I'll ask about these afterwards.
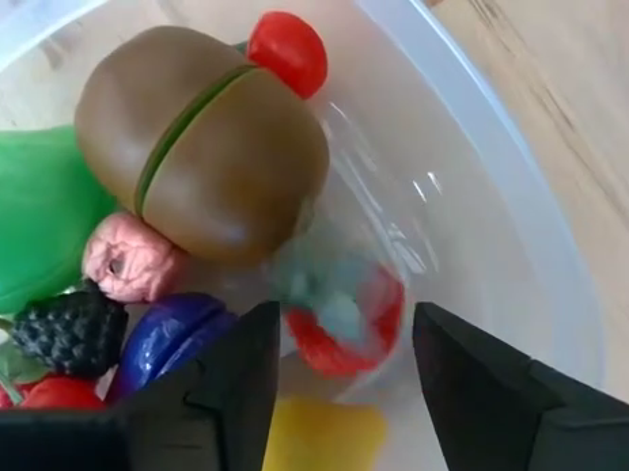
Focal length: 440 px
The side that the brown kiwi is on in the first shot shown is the left.
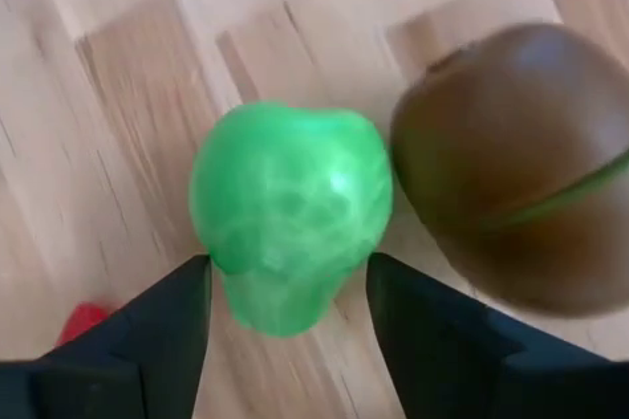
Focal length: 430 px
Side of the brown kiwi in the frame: right.
